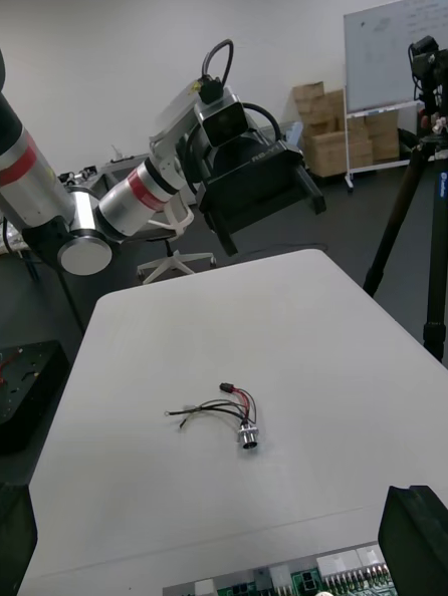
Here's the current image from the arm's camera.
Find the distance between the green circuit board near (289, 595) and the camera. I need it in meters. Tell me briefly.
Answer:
Around 0.29 meters.
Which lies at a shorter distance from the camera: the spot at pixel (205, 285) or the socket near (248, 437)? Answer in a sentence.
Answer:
The nearer one is the socket near (248, 437).
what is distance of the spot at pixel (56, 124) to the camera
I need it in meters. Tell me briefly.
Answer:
Looks like 4.30 meters.
